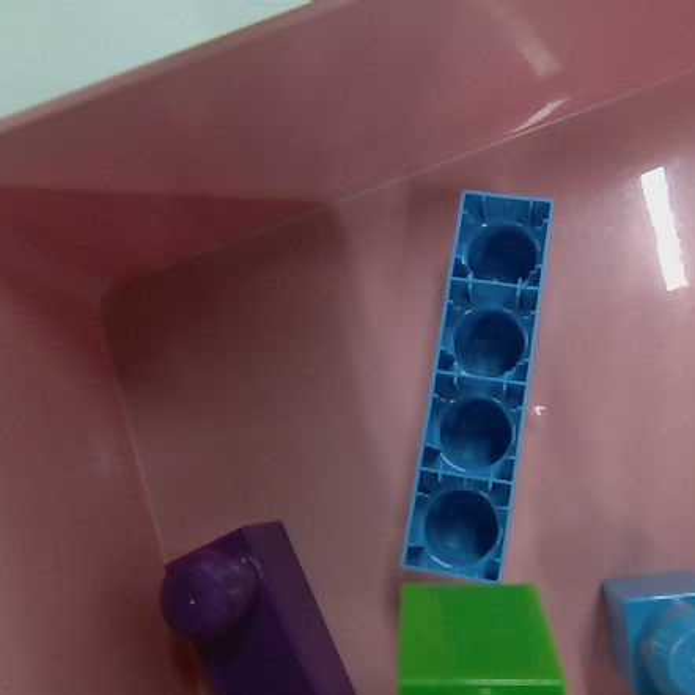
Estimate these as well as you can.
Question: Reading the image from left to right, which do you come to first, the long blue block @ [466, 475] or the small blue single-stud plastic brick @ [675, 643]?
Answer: the long blue block

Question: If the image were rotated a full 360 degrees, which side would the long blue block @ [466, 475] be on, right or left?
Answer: right

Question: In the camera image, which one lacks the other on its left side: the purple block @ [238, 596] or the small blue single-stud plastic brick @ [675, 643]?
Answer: the purple block

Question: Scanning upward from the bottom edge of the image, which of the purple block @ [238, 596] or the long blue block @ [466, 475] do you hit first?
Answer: the purple block

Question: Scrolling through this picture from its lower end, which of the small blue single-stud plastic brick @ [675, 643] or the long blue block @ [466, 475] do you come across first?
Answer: the small blue single-stud plastic brick

